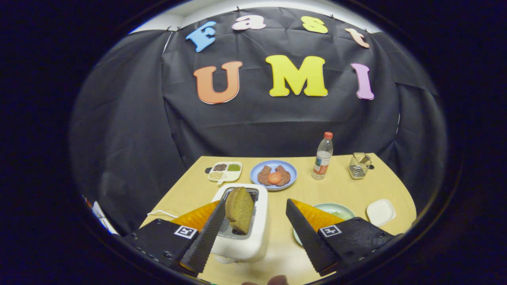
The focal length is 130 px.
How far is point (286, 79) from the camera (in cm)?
65.1
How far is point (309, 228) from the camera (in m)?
0.074
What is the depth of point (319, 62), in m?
0.554
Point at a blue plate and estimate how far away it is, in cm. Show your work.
Location: (271, 163)
Opposite edges: (250, 175), (296, 175)
Apparent span = 296 - 250 = 46 px
Actual span: about 20.8 cm
Distance from the camera = focal length * actual span / apparent span = 130 * 20.8 / 46 = 58.8 cm
